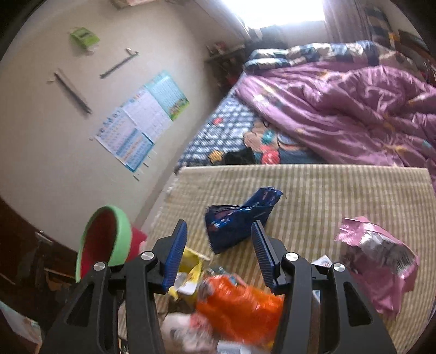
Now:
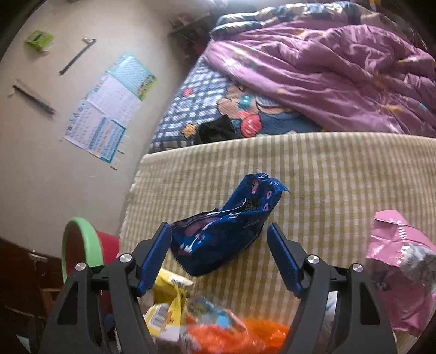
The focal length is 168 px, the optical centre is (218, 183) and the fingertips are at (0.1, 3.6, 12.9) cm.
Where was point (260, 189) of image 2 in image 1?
[268, 196]
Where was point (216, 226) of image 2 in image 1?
[236, 214]
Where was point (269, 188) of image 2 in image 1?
[273, 194]
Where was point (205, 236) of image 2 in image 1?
[229, 218]
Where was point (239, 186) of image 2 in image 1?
[255, 194]
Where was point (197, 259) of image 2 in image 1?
[219, 236]
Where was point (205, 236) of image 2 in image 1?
[229, 219]
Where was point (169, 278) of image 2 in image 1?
[194, 251]
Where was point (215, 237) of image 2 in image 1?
[235, 221]
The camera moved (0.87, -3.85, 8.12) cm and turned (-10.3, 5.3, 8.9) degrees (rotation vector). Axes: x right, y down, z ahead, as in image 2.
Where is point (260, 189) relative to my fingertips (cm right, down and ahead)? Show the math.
Same point in image 1: (268, 196)
Lens distortion: small
Without the rotation = (268, 196) rotated by (10.3, -5.3, -8.9) degrees = (251, 159)
Disparity in y = 159 − 189 = -30 px
Pixels from centre = 159 − 183 = -24 px
Depth = (focal length × move down − pixels from centre × move ahead) ÷ disparity = (168 × (-3.85) − (-24) × 8.12) ÷ (-30) = (-646.8 − (-194.88)) ÷ (-30) = -451.92 ÷ (-30) = 15.1 cm
Right of the camera = (x − centre x) × depth ÷ focal length = (260 − 218) × 15.1 ÷ 168 = 3.8 cm
Down from the camera = (y − centre y) × depth ÷ focal length = (189 − 183) × 15.1 ÷ 168 = 0.5 cm
From the fingertips = (right, down, depth) − fingertips = (3.8, 0.5, 15.1) − (0.1, 3.6, 12.9) = (3.7, -3.1, 2.2) cm
Would closing now pinch that exact spot? no
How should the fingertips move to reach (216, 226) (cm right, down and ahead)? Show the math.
Same point in image 1: (236, 214)
Lens distortion: small
Without the rotation = (236, 214) rotated by (10.3, -5.3, -8.9) degrees = (222, 182)
Disparity in y = 182 − 226 = -44 px
Pixels from centre = 182 − 183 = -1 px
Depth = (focal length × move down − pixels from centre × move ahead) ÷ disparity = (168 × (-3.85) − (-1) × 8.12) ÷ (-44) = (-646.8 − (-8.12)) ÷ (-44) = -638.68 ÷ (-44) = 14.5 cm
Right of the camera = (x − centre x) × depth ÷ focal length = (216 − 218) × 14.5 ÷ 168 = -0.2 cm
Down from the camera = (y − centre y) × depth ÷ focal length = (226 − 183) × 14.5 ÷ 168 = 3.7 cm
From the fingertips = (right, down, depth) − fingertips = (-0.2, 3.7, 14.5) − (0.1, 3.6, 12.9) = (-0.3, 0.1, 1.6) cm
Would closing now pinch that exact spot? maybe
